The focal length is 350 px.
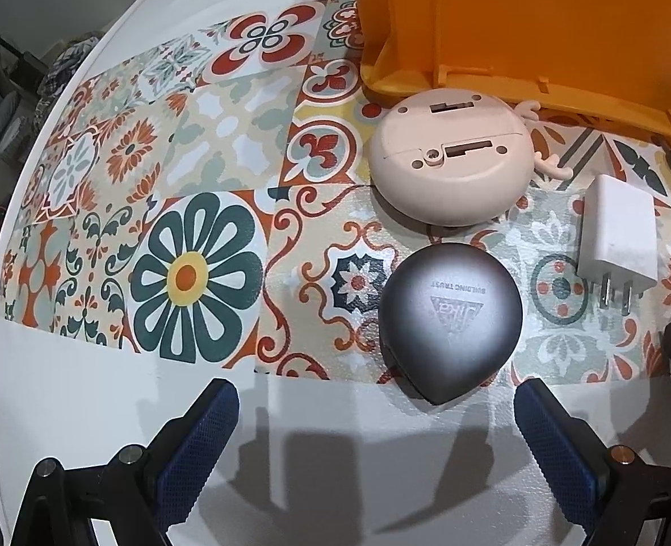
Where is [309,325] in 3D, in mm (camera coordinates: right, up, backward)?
(-12, -23, -153)

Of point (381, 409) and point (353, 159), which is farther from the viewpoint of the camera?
point (353, 159)

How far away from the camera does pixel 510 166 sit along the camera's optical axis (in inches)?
4.53

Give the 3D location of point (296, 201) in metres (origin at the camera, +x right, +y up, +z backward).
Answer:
(-0.020, 0.036, -0.173)

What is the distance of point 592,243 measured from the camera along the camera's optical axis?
0.386 ft

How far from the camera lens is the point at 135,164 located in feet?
0.709

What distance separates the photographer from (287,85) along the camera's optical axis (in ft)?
0.664

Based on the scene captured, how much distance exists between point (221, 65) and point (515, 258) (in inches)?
9.80

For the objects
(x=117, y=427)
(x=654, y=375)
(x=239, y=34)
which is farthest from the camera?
(x=239, y=34)

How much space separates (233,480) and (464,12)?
0.241 metres

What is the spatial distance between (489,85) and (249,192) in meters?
0.140

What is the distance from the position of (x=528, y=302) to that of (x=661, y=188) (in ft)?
0.393

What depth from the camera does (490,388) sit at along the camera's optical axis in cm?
12.8

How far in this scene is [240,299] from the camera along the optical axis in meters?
0.164

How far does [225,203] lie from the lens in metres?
0.183

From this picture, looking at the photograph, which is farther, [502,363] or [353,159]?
[353,159]

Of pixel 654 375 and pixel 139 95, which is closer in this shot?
pixel 654 375

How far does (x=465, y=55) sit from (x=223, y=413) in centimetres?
19.1

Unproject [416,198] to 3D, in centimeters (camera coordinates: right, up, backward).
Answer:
(3.0, 2.8, -12.7)

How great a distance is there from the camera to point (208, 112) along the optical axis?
0.212m

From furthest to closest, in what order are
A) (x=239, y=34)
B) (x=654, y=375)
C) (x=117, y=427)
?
(x=239, y=34) > (x=117, y=427) > (x=654, y=375)

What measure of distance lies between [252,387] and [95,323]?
12.4 centimetres

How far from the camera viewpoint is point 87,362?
0.589 ft
